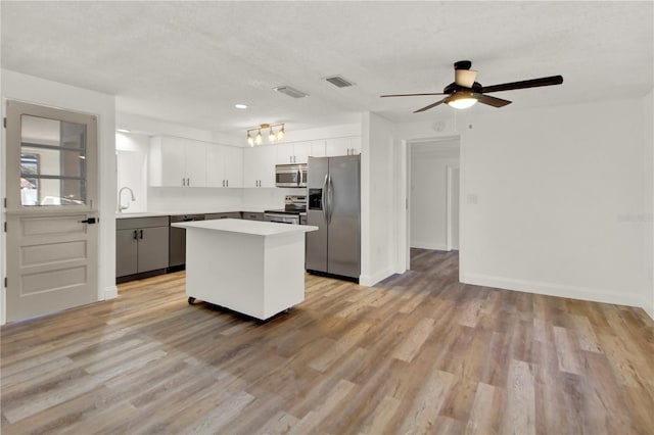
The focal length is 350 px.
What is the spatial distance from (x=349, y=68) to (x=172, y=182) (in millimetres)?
3893

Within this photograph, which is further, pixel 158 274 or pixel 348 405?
pixel 158 274

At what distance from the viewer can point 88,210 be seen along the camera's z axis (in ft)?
12.3

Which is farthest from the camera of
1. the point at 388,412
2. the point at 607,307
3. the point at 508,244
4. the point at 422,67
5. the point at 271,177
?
the point at 271,177

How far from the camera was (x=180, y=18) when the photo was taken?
2213mm

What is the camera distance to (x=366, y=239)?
475cm

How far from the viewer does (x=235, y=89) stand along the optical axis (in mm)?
3684

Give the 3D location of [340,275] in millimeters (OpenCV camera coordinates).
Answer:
(201, 839, 5027)

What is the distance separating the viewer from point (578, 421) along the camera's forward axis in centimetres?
194

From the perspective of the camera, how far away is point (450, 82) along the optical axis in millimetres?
3338

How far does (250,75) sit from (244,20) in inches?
40.5

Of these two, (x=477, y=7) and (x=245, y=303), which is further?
(x=245, y=303)

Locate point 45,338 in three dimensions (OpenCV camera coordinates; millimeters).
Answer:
(-2383, 1025, 2928)

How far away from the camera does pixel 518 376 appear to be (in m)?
2.42

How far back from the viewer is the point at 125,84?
11.6 ft

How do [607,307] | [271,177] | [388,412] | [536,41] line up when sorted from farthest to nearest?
1. [271,177]
2. [607,307]
3. [536,41]
4. [388,412]

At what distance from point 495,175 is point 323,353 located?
134 inches

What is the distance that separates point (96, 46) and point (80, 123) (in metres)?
1.37

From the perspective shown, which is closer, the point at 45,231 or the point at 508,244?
the point at 45,231

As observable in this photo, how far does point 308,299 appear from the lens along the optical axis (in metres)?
4.07

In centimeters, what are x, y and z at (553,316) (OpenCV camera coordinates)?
(237, 103, 362)

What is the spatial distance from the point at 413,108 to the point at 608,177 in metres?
2.40

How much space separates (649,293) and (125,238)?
20.7ft
